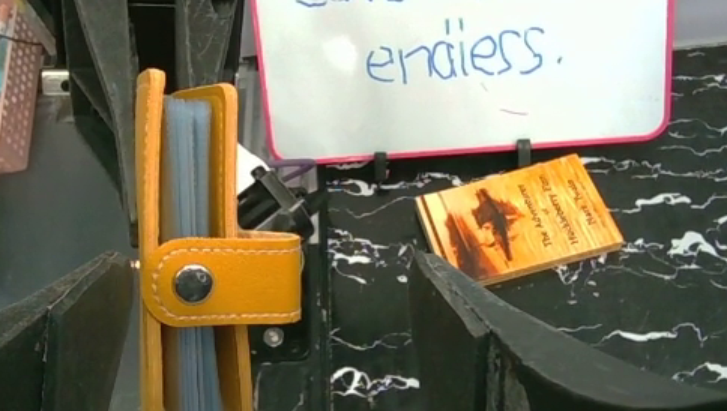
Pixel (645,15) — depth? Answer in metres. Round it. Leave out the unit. 0.66
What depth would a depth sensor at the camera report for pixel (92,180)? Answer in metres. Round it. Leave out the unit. 0.77
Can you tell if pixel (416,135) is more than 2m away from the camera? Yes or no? no
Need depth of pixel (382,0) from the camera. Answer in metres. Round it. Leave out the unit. 0.67
